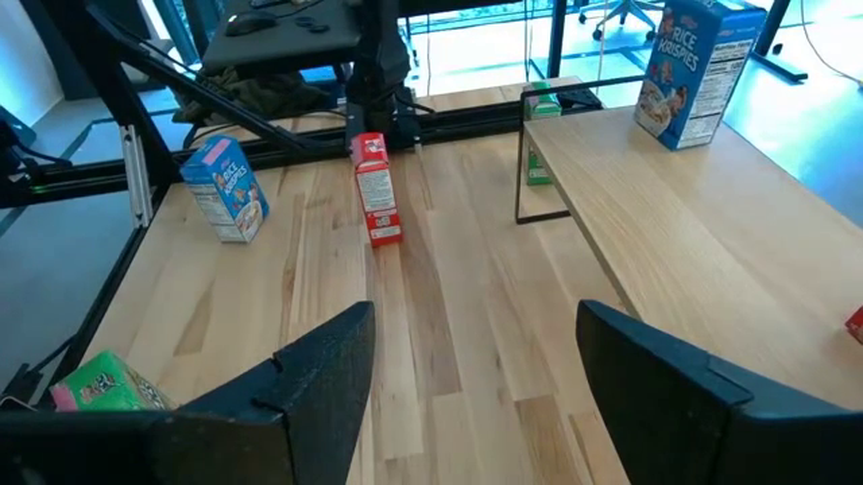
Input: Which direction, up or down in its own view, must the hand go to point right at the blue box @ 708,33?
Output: up
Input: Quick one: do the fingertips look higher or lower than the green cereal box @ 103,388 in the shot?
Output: higher
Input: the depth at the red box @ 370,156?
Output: 49.9 cm
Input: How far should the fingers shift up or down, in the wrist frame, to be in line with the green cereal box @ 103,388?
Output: down by 14.8 cm
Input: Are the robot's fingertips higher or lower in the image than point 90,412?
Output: higher
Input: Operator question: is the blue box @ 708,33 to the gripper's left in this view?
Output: no
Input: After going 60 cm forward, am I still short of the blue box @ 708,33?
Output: no
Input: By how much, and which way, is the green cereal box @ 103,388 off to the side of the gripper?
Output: left by 25.0 cm
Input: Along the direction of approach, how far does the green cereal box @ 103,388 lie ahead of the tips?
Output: 15.5 cm
